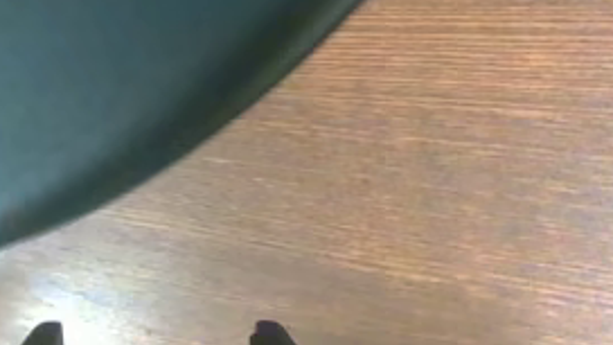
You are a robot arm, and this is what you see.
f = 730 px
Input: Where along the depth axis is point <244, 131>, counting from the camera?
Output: approx. 347 mm
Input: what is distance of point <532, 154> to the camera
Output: approx. 309 mm
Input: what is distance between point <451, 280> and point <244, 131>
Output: approx. 110 mm
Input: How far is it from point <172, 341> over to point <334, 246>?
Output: approx. 109 mm
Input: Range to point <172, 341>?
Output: approx. 392 mm
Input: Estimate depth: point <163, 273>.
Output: approx. 382 mm
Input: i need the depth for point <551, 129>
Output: approx. 304 mm
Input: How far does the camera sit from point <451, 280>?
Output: approx. 333 mm
